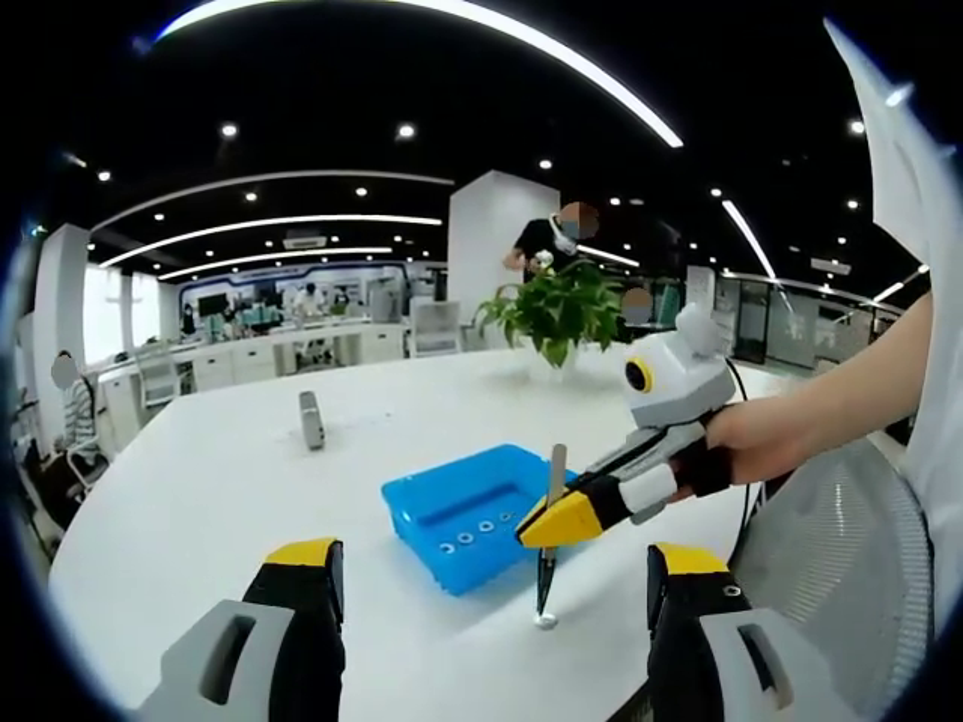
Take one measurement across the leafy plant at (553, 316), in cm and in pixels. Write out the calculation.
True span ≈ 31.3 cm
Edges: (505, 335), (615, 293)
Span in the image = √((615 - 505)² + (335 - 293)²) = 118 px
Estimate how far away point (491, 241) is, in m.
2.973
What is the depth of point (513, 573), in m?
0.242
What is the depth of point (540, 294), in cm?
75.4
